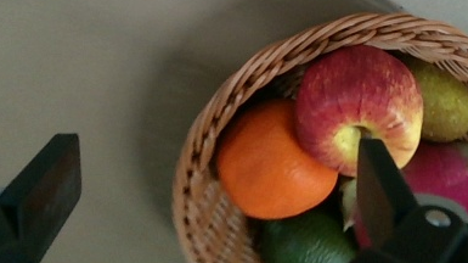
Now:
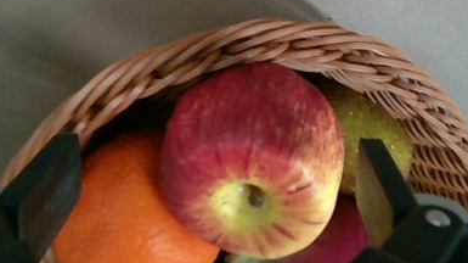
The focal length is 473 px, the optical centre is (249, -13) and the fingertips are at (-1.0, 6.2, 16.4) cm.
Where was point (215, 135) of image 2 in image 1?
[336, 94]
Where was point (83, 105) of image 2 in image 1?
[239, 82]
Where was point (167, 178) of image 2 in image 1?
[303, 125]
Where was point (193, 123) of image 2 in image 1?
[319, 88]
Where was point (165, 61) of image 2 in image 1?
[292, 49]
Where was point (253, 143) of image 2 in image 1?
[362, 98]
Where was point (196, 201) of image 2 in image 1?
[324, 140]
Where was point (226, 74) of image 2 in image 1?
[335, 55]
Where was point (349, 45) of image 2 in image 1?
[420, 28]
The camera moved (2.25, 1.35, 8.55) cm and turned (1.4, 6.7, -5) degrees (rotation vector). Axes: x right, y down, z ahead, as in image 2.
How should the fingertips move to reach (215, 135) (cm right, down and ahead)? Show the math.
Same point in image 1: (336, 94)
Lens distortion: small
Corrected for the turn = (336, 94) rotated by (-1.4, -6.7, 5) degrees = (270, 109)
Parallax in x = 270 - 215 = 55 px
Pixels from centre = 270 - 249 = 21 px
Depth = (focal length * move right - pixels from centre * move ahead) / parallax = (473 * 2.25 - 21 * 8.55) / 55 = (1064.25 - 179.55) / 55 = 884.7 / 55 = 16.1 cm
Right of the camera = (x - centre x) * depth / focal length = (215 - 249) * 16.1 / 473 = -1.2 cm
Down from the camera = (y - centre y) * depth / focal length = (135 - (-13)) * 16.1 / 473 = 5.0 cm
From the fingertips = (right, down, depth) - fingertips = (-1.2, 5.0, 16.1) - (-1.0, 6.2, 16.4) = (-0.2, -1.2, -0.3) cm
Is that point where the fingertips would close? maybe
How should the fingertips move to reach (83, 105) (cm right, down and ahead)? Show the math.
Same point in image 1: (239, 82)
Lens distortion: small
Corrected for the turn = (239, 82) rotated by (-1.4, -6.7, 5) degrees = (174, 91)
Parallax in x = 174 - 83 = 91 px
Pixels from centre = 174 - 249 = -75 px
Depth = (focal length * move right - pixels from centre * move ahead) / parallax = (473 * 2.25 - (-75) * 8.55) / 91 = (1064.25 - (-641.25)) / 91 = 1705.5 / 91 = 18.7 cm
Right of the camera = (x - centre x) * depth / focal length = (83 - 249) * 18.7 / 473 = -6.6 cm
Down from the camera = (y - centre y) * depth / focal length = (105 - (-13)) * 18.7 / 473 = 4.7 cm
From the fingertips = (right, down, depth) - fingertips = (-6.6, 4.7, 18.7) - (-1.0, 6.2, 16.4) = (-5.6, -1.5, 2.3) cm
Is that point where the fingertips would close? no
